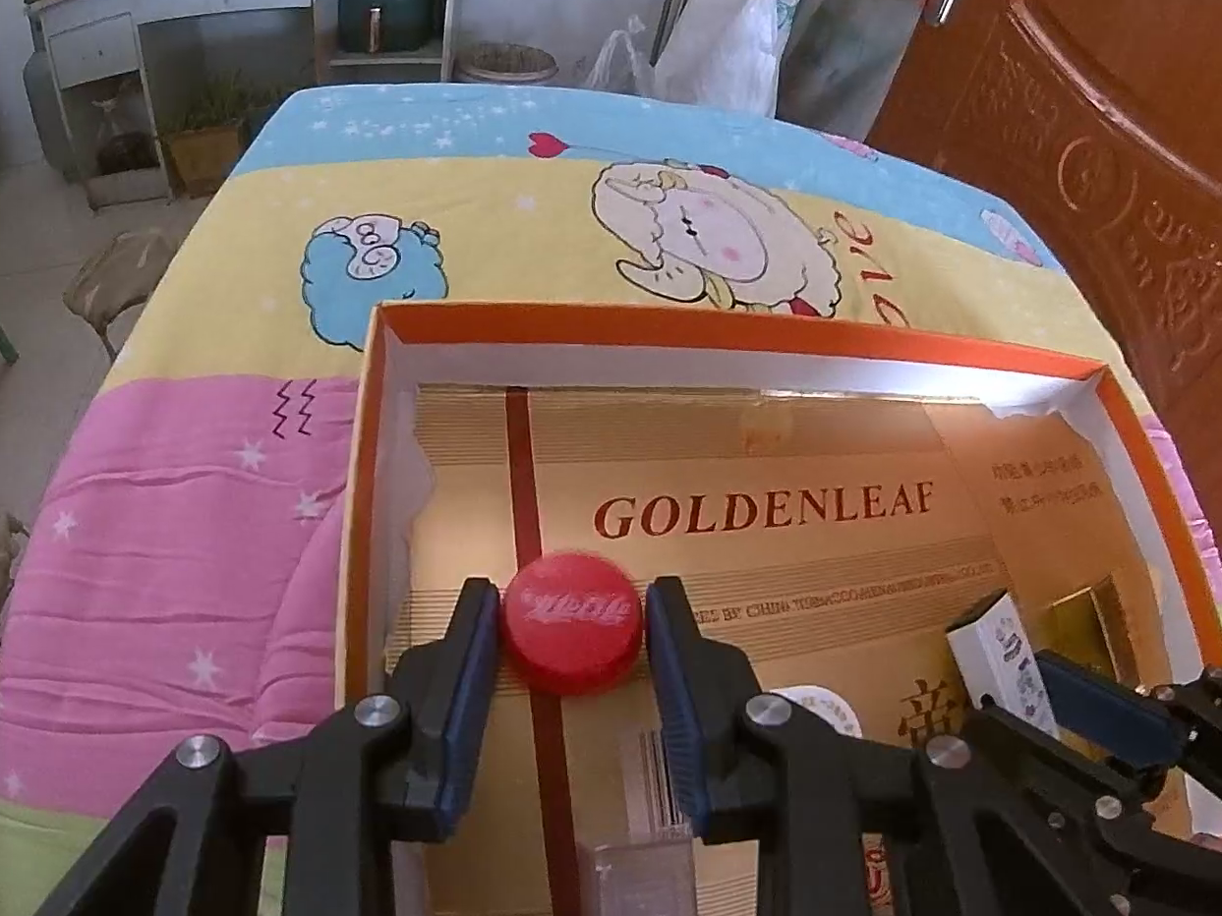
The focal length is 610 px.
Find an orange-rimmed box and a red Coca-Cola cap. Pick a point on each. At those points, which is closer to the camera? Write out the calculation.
Orange-rimmed box: at (837, 483), depth ≈ 16.7 cm
Red Coca-Cola cap: at (569, 611), depth ≈ 11.9 cm
Comparison: 11.9 < 16.7
Answer: red Coca-Cola cap
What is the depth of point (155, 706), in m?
0.104
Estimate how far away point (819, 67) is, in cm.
119.2
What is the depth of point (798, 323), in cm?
16.3
